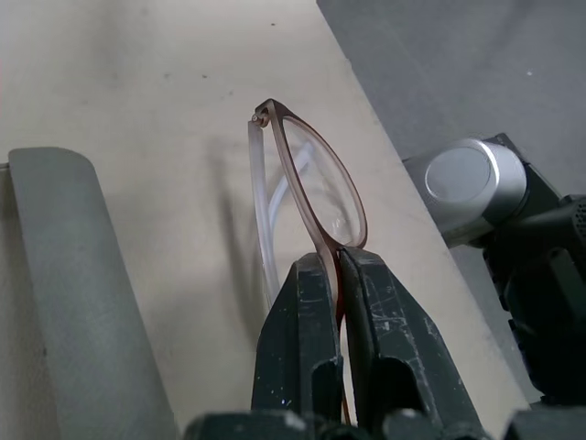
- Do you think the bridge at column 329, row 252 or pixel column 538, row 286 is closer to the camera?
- That would be the bridge at column 329, row 252.
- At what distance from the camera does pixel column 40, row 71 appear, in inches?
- It's about 5.7 in away.
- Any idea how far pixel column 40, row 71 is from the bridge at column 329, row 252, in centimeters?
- About 13.8 cm apart.
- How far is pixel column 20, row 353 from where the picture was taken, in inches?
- Pixel column 20, row 353 sits about 4.0 in away.
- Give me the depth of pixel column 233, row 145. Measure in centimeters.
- Its depth is about 14.8 cm.
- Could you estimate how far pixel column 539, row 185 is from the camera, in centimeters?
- Estimated at 29.7 cm.
